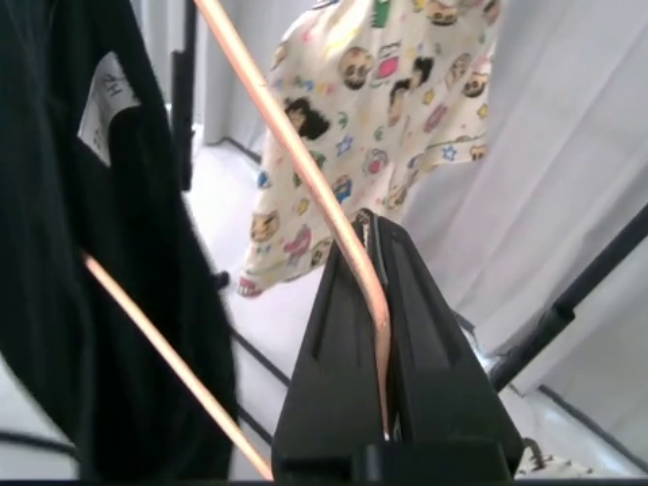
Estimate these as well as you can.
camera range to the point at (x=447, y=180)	1.305 m.
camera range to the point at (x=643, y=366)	1.100 m.
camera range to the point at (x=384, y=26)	0.467 m.
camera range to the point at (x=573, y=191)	1.070 m.
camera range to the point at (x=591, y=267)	0.498 m.
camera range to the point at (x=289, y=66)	0.428 m.
